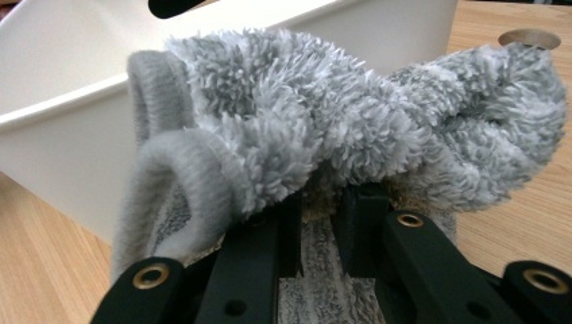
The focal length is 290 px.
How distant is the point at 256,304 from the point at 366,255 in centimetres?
4.0

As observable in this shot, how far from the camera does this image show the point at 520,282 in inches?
2.12

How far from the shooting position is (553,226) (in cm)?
16.8

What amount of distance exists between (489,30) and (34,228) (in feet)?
1.610

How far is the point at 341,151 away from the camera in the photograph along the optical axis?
75 mm

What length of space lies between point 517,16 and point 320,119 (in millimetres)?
388

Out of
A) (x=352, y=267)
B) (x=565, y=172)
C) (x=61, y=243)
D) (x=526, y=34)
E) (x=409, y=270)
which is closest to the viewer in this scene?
(x=409, y=270)

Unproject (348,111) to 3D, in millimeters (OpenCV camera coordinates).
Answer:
(16, -13, 74)

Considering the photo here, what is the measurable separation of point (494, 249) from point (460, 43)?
24.0 centimetres

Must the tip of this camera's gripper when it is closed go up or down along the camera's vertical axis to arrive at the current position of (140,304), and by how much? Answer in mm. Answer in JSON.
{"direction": "down", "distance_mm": 18}

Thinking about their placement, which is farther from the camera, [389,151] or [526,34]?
[526,34]

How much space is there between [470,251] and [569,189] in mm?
79

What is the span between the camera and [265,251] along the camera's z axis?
0.062 meters

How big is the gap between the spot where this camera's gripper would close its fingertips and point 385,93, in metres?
0.046

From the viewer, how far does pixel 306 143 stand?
0.238 feet

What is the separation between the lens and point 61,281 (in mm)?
211

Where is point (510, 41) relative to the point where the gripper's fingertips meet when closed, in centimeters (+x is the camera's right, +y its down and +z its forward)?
(22.5, -13.1, 18.9)

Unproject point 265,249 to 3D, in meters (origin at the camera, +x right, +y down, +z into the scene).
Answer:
(-0.004, 0.019, 0.063)

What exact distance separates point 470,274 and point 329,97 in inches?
1.92

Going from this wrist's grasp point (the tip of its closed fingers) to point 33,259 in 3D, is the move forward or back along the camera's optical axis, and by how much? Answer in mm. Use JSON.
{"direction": "forward", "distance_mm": 117}

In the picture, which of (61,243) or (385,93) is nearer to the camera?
(385,93)

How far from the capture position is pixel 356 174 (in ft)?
0.257

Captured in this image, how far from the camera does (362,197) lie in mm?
75

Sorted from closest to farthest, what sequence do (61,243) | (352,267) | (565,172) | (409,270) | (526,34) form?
(409,270) → (352,267) → (565,172) → (61,243) → (526,34)

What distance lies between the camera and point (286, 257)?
7.8 cm

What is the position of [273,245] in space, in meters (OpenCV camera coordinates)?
(-0.003, 0.018, 0.064)

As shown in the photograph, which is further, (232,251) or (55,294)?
(55,294)
